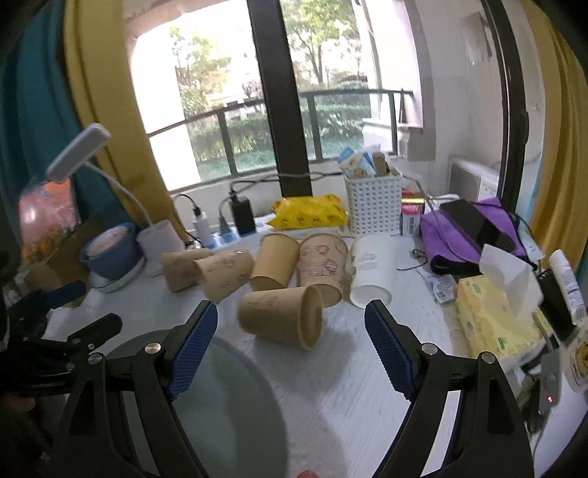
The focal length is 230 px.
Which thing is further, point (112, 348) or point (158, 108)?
point (158, 108)

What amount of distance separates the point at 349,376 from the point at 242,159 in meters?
1.915

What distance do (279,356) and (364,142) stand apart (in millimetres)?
2070

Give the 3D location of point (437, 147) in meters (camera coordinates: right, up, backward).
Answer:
(1.351, 0.853, -1.656)

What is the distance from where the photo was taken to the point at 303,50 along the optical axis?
1446 millimetres

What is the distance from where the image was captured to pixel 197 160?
71.81 inches

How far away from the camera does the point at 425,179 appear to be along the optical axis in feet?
5.995

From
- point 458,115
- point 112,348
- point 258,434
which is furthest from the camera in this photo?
point 458,115

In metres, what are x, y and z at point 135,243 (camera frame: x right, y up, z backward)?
(-0.347, -0.007, -0.420)

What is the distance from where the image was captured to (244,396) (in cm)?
19.1

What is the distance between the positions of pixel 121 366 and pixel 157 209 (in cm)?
45.2

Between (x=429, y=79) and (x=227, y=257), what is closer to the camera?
(x=227, y=257)

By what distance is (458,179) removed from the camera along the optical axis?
5.324 feet

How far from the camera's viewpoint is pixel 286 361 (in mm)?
226

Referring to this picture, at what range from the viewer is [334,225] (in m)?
0.411

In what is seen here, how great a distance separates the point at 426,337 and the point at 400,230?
22.2cm

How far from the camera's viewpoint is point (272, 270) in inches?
11.68

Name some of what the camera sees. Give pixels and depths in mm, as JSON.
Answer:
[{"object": "white tablecloth", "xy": [349, 382], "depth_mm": 190}]
